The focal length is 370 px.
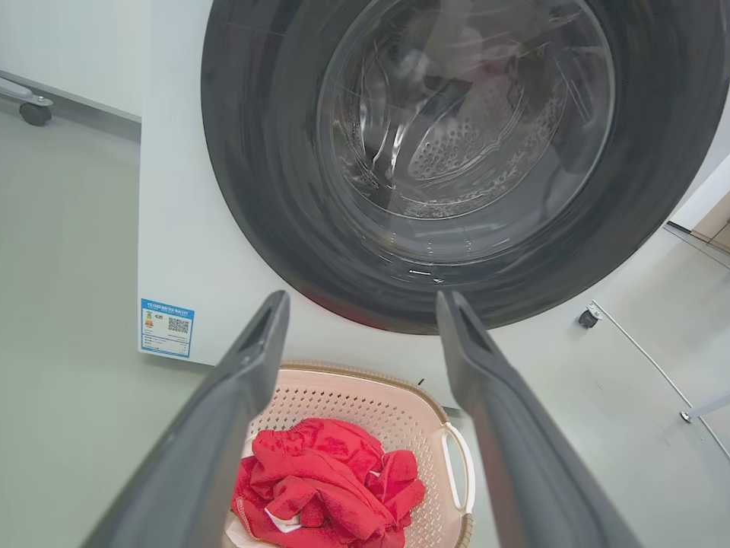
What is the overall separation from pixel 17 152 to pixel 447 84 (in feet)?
3.353

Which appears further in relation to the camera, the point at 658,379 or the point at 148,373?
the point at 658,379

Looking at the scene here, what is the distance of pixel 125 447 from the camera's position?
472mm

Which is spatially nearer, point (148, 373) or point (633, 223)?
point (633, 223)

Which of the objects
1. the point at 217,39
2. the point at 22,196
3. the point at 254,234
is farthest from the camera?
the point at 22,196

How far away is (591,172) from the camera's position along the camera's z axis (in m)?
0.406

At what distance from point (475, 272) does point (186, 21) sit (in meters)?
0.397

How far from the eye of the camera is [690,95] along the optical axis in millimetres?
330

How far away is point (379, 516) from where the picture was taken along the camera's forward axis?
0.411 metres

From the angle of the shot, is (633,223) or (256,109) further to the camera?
(633,223)

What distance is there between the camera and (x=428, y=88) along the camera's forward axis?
1.262 ft

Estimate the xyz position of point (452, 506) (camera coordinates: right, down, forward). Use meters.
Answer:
(0.107, 0.282, 0.432)

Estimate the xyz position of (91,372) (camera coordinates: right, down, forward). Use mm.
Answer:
(-405, 146, 530)

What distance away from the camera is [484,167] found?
1.440 ft

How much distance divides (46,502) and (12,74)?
1.220 metres

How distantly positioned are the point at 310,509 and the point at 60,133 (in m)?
1.147

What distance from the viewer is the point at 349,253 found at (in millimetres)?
438

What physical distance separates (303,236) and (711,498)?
1.220m

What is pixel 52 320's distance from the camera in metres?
0.568

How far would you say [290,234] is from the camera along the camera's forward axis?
0.414 metres

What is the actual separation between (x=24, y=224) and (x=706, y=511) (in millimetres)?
1636

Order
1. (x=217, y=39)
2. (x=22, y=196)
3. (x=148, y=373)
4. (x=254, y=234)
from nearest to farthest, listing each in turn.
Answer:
(x=217, y=39) → (x=254, y=234) → (x=148, y=373) → (x=22, y=196)

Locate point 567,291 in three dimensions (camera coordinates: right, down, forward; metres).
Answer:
(0.258, 0.022, 0.468)
